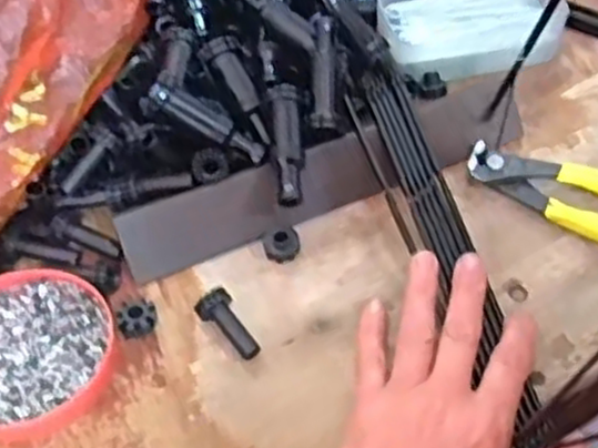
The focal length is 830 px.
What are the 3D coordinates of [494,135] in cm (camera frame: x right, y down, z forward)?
(11.7, -5.3, 48.5)

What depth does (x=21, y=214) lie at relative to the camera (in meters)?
0.457

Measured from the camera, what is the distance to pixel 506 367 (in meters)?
0.377

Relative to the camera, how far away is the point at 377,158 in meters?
0.461

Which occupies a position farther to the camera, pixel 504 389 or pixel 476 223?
pixel 476 223

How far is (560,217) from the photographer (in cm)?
45.2

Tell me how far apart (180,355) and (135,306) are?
3.2 centimetres

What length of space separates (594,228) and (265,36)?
22.4 centimetres

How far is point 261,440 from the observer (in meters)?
0.391

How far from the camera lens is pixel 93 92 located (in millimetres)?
458

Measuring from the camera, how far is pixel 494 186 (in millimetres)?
472

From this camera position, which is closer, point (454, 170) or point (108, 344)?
point (108, 344)

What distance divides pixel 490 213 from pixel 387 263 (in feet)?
0.224

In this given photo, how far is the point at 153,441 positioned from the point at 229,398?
1.51 inches

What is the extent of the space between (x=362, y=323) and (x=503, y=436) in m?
0.096

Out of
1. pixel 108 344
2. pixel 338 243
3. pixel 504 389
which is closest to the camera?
pixel 504 389

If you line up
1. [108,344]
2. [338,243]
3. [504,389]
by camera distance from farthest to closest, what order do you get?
[338,243] > [108,344] > [504,389]

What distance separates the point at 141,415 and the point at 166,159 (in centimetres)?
13.6

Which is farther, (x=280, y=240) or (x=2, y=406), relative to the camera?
(x=280, y=240)

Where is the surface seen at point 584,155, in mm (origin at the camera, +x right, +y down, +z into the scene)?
(175, -42, 492)

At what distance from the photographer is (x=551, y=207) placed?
1.493 feet

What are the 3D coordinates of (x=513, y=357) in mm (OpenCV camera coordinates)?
(101, 63, 383)

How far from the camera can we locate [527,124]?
1.672ft
